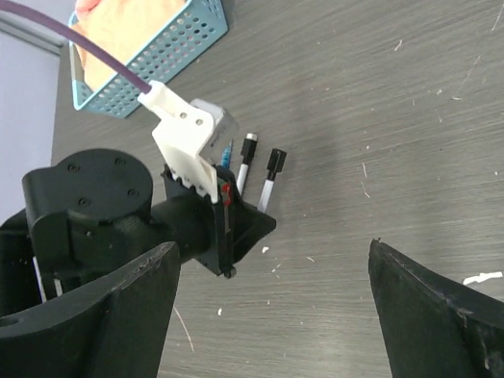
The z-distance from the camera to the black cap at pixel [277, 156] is 0.43 metres.
